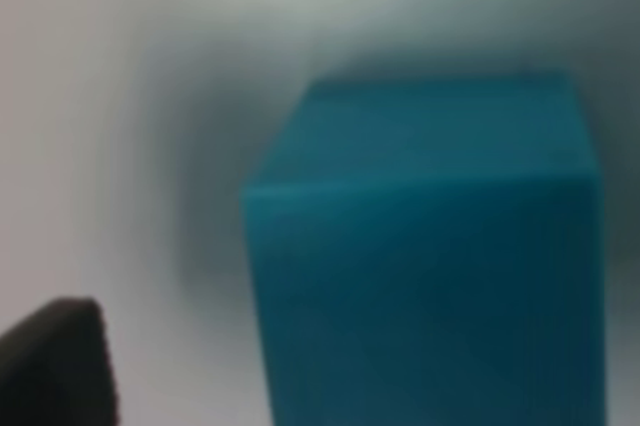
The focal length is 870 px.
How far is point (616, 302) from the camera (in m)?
0.15
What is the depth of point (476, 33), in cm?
13.5
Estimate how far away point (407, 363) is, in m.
0.11
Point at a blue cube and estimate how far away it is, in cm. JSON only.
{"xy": [429, 268], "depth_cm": 10.2}
